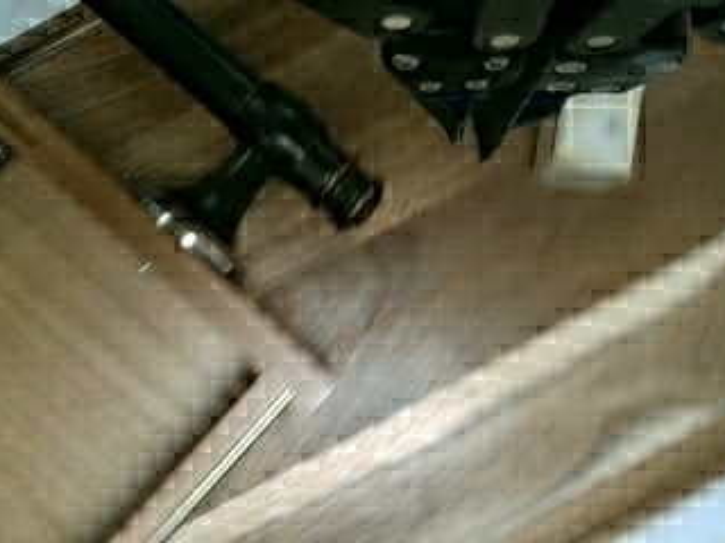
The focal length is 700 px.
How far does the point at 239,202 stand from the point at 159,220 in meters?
0.033

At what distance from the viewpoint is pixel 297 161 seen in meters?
0.242

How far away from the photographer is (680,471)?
1.036 ft

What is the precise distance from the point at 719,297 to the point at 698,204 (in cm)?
4.3

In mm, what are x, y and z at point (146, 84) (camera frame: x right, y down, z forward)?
(-97, -84, 310)

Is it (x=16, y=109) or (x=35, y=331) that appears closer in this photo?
(x=16, y=109)

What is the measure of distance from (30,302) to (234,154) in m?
0.115

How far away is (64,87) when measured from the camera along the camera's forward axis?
308 mm

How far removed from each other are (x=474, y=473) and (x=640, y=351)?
0.092m

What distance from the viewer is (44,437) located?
0.924 ft

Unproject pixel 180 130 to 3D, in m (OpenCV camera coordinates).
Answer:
(-0.082, -0.063, 0.310)

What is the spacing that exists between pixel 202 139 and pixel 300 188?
0.086 m

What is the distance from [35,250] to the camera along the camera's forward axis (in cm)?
28.6

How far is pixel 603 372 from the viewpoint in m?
0.315

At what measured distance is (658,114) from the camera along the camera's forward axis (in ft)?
1.064

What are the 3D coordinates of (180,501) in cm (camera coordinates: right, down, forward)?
(-6.0, 7.6, 22.9)

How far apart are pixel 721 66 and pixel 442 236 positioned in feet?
0.497

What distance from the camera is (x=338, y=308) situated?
0.310 meters

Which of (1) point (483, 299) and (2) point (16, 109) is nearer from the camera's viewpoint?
(2) point (16, 109)

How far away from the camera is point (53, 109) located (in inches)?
12.08
